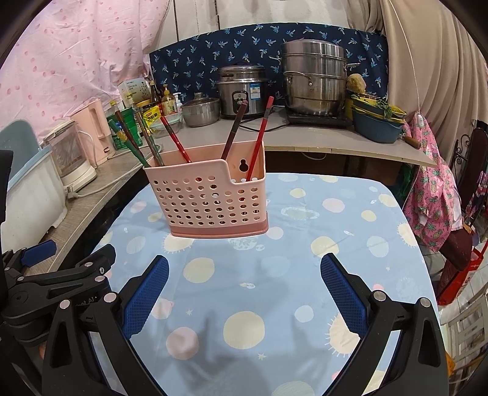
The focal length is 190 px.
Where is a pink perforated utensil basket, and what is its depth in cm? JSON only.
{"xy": [200, 201], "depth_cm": 28.5}
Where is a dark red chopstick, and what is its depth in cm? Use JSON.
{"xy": [243, 106], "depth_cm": 20.7}
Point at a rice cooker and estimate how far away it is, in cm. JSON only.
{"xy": [239, 83], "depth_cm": 69.2}
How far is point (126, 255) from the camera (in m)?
0.31
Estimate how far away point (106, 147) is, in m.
0.56
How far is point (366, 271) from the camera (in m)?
0.23
